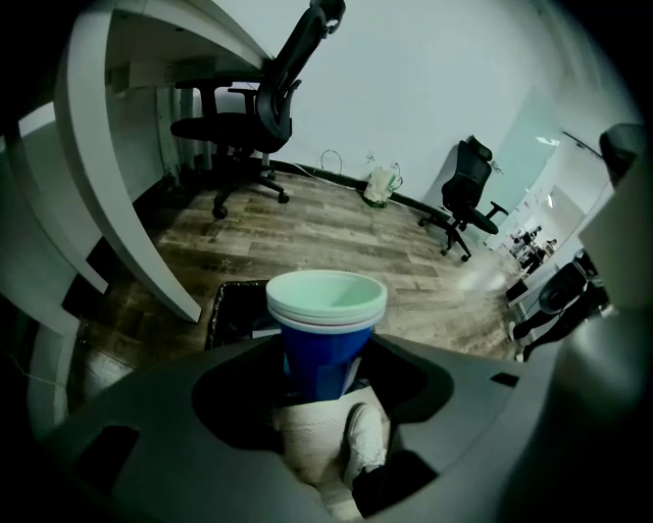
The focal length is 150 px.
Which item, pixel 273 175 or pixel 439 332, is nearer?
pixel 439 332

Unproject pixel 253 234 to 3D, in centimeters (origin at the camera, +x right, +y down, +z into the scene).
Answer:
(-34.7, -12.7, 70.5)

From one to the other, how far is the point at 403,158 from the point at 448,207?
64.8cm

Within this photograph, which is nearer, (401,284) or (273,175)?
(401,284)

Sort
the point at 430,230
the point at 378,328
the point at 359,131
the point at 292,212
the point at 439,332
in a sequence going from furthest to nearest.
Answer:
1. the point at 430,230
2. the point at 359,131
3. the point at 292,212
4. the point at 439,332
5. the point at 378,328

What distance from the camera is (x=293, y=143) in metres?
1.073

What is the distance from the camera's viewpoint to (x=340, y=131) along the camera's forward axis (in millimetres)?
1026

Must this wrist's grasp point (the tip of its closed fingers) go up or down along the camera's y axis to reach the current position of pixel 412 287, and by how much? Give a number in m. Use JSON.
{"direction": "down", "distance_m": 0.097}

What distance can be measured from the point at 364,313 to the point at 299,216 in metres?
0.891

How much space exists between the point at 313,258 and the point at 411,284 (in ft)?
1.859

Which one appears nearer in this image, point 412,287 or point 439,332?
point 439,332

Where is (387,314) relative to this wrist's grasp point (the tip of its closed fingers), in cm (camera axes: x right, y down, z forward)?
(26.3, 18.1, 52.0)

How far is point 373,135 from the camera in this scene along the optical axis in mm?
1058

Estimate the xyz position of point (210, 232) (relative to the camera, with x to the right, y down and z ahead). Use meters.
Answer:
(-0.546, -0.135, 0.634)

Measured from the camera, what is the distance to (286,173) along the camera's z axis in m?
1.256

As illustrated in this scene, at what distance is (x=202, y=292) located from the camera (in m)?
0.463

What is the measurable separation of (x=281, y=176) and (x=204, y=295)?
111.8 centimetres

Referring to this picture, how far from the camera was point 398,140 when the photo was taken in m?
1.087

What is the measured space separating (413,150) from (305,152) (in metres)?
1.003

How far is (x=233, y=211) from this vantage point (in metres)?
0.763

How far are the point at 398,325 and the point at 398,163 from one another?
4.691 feet

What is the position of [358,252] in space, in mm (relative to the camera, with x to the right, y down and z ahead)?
(183, -43, 834)

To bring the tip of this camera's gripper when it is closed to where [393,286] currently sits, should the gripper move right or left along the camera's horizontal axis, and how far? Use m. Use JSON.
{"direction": "right", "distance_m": 0.342}

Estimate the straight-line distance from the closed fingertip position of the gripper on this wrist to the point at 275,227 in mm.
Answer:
754

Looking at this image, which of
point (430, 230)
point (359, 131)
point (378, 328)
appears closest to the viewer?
point (378, 328)

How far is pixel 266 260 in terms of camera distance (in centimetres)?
63.3

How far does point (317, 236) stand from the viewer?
2.709ft
